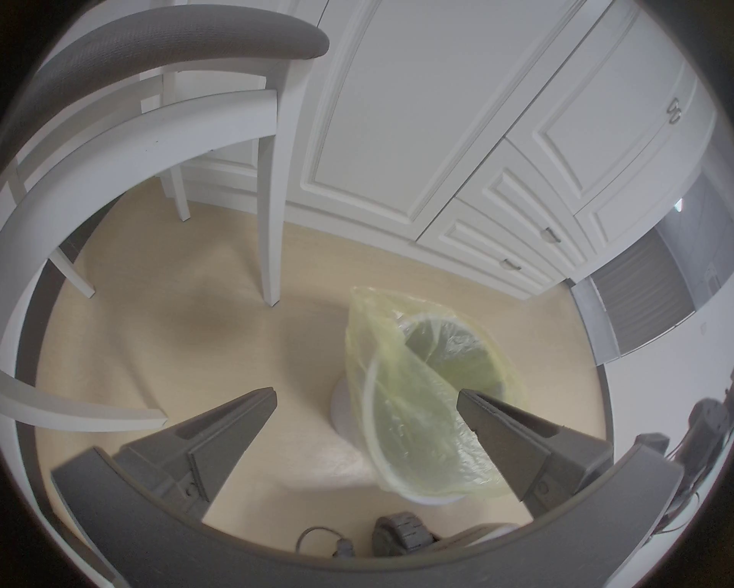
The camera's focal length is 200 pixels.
As far as I can tell, point (255, 366) is 341 mm from the camera.
Point (277, 167) appears at a camera distance of 165 mm.
Point (494, 212) and point (255, 366) sit about 682 mm from each other.
The image puts point (481, 425) at a depth of 70 mm.
Depth-wise, of point (494, 212) and point (309, 456), the nearer is point (309, 456).
